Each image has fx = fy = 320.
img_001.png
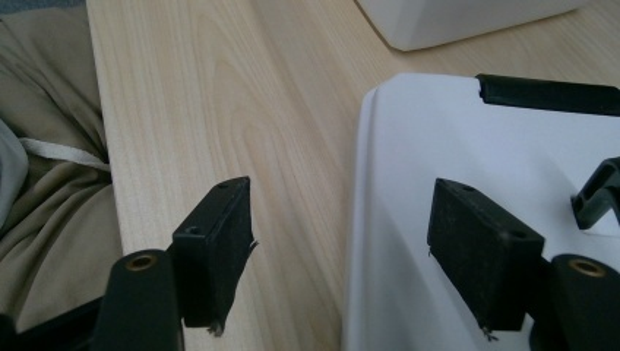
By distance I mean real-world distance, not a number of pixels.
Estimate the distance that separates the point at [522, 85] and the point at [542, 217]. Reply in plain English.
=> 72 millimeters
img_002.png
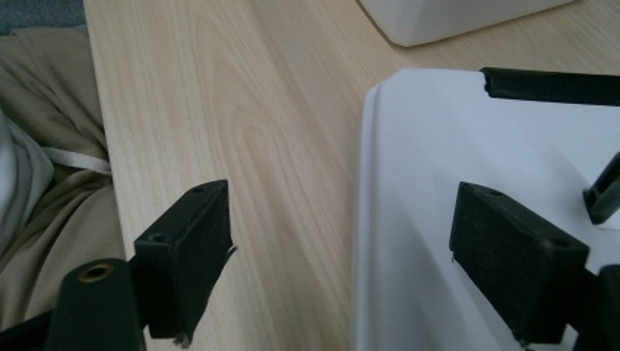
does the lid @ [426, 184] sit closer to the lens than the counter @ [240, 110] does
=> yep
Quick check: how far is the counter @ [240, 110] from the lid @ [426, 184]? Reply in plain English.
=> About 107 millimeters, straight-line.
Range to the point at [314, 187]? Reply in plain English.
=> Maybe 158 millimeters.
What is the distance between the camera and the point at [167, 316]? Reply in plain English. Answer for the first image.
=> I'd say 51 millimeters.
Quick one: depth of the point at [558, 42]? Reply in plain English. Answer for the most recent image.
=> 204 millimeters.
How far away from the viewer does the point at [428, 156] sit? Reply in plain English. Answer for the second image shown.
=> The point at [428, 156] sits about 135 millimeters away.
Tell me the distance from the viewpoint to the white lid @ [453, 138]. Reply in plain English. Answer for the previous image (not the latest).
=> 143 millimeters or so.
